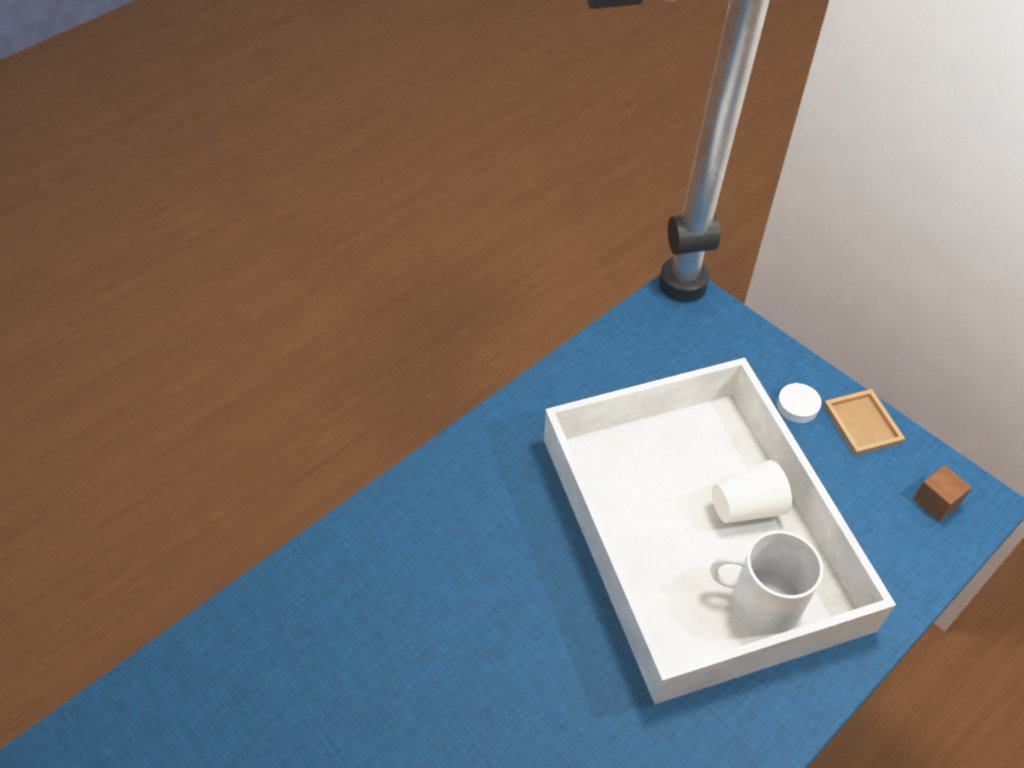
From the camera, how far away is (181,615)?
210.4 centimetres

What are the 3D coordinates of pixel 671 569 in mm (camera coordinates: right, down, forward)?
(206, 240, 1276)

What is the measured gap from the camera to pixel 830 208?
5.571 feet

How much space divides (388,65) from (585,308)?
4.191ft

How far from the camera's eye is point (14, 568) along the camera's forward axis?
2.170 metres

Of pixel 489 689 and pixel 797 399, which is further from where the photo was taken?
pixel 797 399

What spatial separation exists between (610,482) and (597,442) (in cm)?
6.9

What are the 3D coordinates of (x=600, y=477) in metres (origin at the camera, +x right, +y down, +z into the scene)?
(0.122, 0.129, 1.363)

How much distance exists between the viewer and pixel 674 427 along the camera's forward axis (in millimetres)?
1416

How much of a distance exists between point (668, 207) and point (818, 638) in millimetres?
1931

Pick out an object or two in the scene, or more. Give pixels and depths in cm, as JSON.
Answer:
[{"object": "cube", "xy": [942, 493], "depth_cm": 130.1}, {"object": "mug", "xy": [777, 572], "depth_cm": 126.8}]

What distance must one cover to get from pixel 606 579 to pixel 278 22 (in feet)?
9.497

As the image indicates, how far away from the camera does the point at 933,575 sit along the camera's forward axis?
127.6 centimetres

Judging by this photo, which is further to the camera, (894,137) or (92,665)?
(92,665)

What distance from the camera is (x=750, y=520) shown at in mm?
1322

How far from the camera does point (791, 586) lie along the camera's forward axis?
1.258 meters

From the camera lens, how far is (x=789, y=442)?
1314 millimetres
